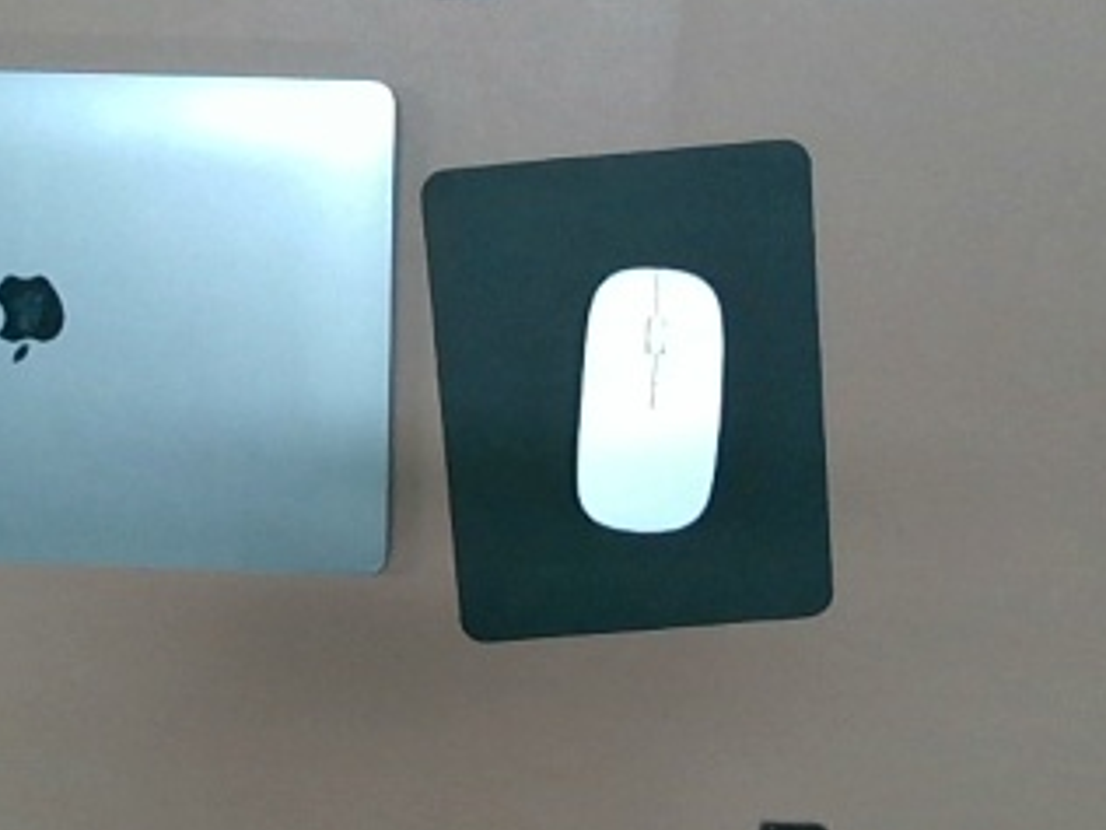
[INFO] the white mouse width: 2.3 inches.
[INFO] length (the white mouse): 4.4 inches.
